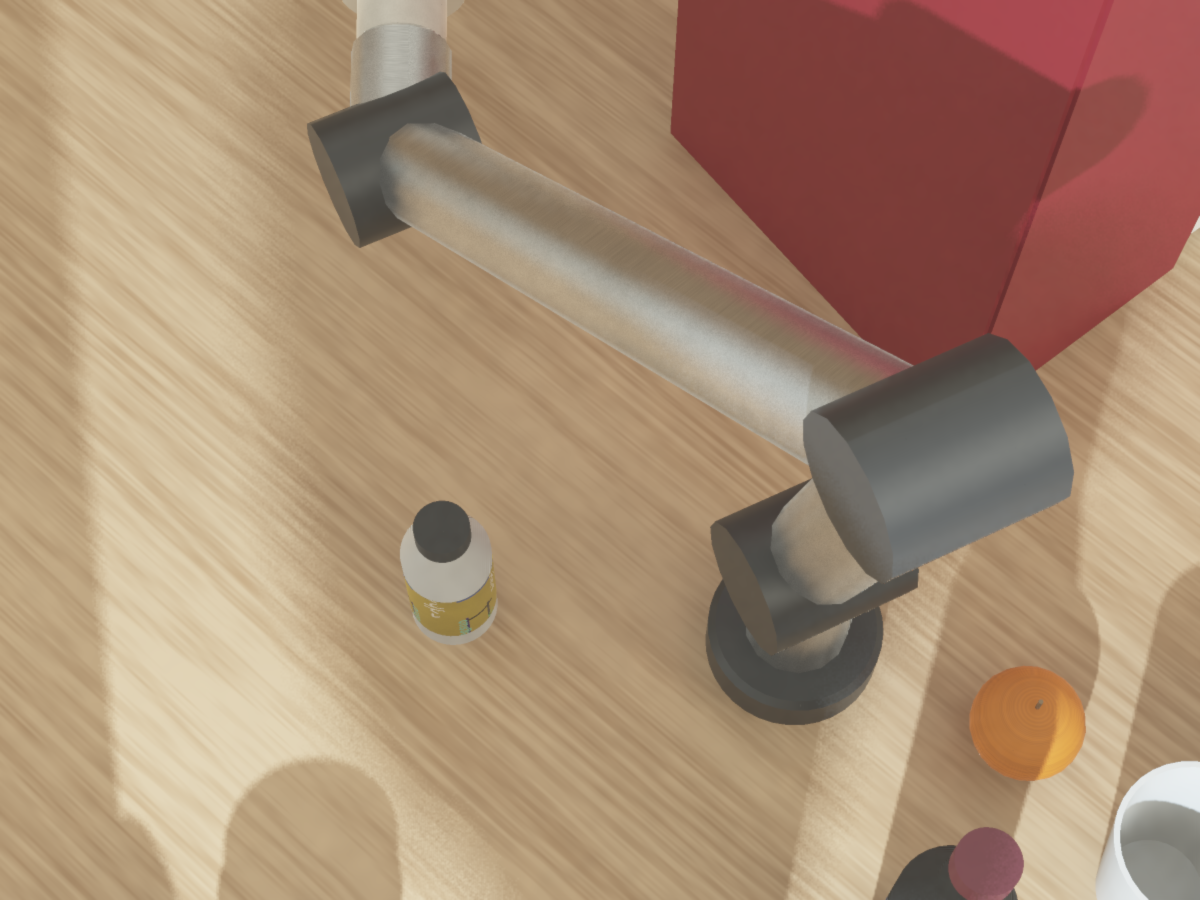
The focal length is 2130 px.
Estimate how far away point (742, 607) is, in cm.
109.2
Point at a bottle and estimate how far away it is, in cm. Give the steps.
Location: (449, 574)
Edges: (405, 581), (492, 564)
Apparent size = √((492 - 405)² + (581 - 564)²) = 89 px
Actual size ≈ 4.7 cm
Distance = focal length · actual size / apparent size = 2130 · 4.7 / 89 = 112.5 cm
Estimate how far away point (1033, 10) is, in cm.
92.2
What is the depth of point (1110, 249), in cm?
117.3
